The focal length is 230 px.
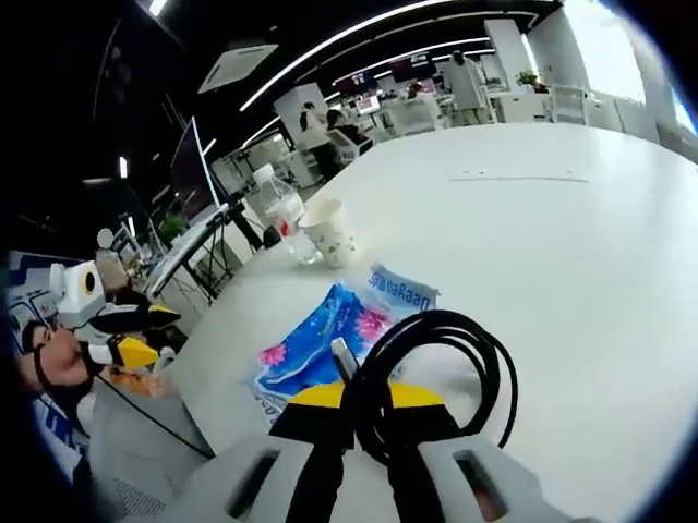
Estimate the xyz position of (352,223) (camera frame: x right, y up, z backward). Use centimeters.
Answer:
(-1.4, 9.3, -42.9)

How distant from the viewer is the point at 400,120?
226.2 cm

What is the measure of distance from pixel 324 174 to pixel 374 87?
1554 mm

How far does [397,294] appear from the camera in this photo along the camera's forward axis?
0.751ft

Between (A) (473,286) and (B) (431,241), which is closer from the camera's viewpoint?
(A) (473,286)

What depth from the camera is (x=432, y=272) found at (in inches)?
10.03

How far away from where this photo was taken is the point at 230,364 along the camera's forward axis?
0.28 metres

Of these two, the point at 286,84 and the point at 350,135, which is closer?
the point at 350,135

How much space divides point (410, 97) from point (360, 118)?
1096 mm

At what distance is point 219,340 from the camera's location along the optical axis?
0.33m

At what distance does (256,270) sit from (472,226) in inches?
16.54

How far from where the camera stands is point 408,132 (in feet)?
7.55

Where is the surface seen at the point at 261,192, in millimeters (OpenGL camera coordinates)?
(-150, 123, -313)

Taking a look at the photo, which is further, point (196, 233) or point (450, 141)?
point (450, 141)

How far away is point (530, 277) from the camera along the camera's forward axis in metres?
0.19

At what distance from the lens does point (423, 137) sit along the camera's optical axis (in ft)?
2.64

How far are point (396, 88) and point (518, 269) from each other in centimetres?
343.3
